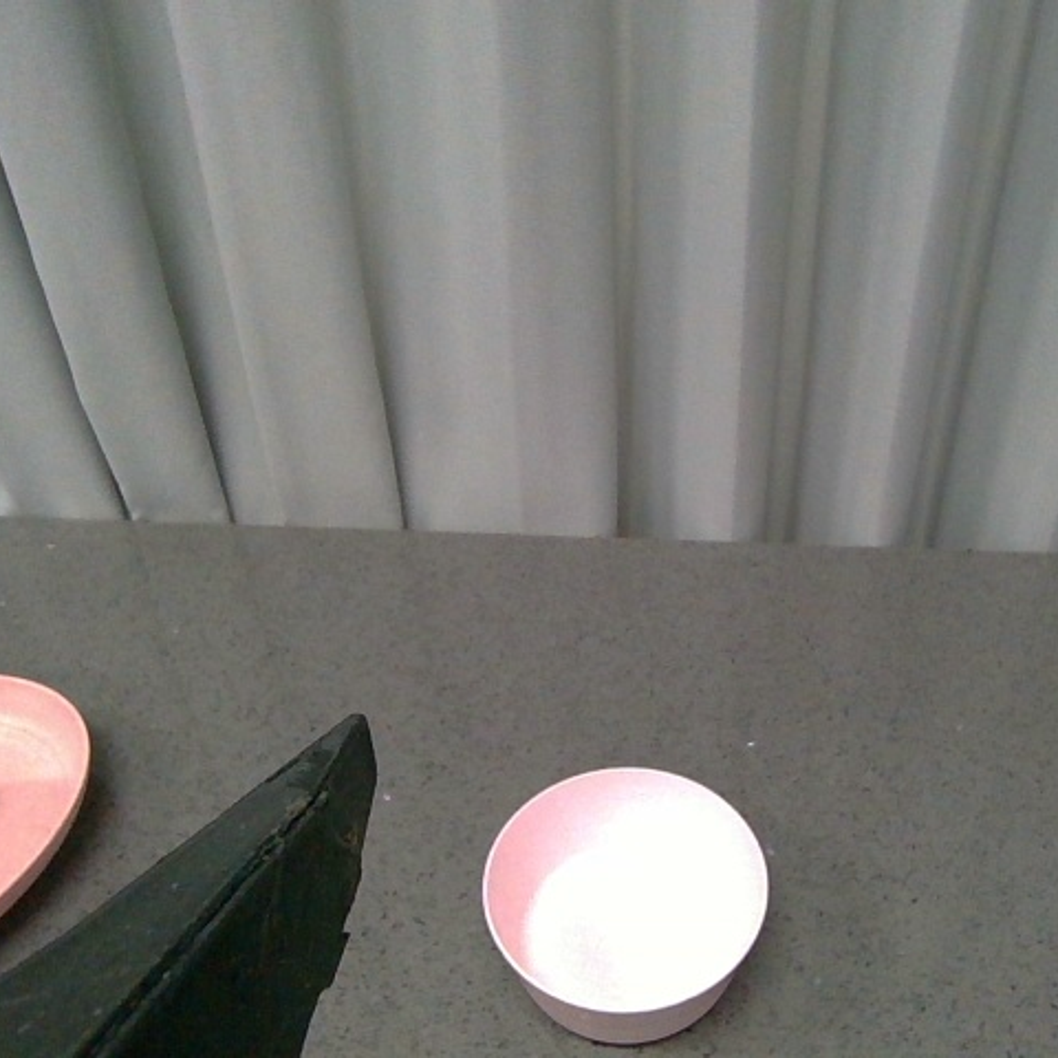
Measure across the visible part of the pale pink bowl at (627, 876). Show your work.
Real size ≈ 12.4 cm
Edge pixels: (529, 800), (722, 993)
Apparent size = sqrt((722 - 529)^2 + (993 - 800)^2) = 273 px
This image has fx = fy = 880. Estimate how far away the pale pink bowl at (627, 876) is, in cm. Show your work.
Depth = focal length * real size / apparent size = 880 * 12.4 / 273 = 40.0 cm
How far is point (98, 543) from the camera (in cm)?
70.2
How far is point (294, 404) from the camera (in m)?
0.656
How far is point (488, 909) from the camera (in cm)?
36.5
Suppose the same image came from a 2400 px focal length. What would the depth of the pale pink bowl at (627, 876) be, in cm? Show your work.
Depth = focal length * real size / apparent size = 2400 * 12.4 / 273 = 109.0 cm
